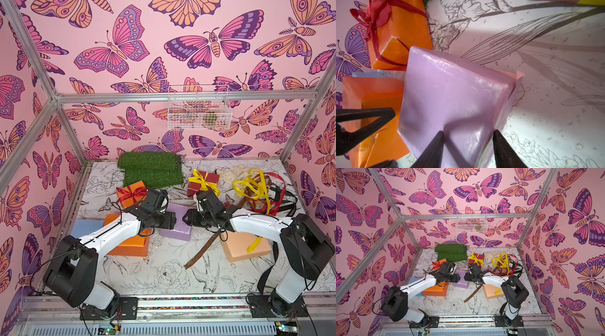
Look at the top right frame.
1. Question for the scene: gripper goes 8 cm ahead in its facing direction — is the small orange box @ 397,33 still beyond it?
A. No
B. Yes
B
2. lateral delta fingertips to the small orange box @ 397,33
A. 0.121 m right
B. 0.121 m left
B
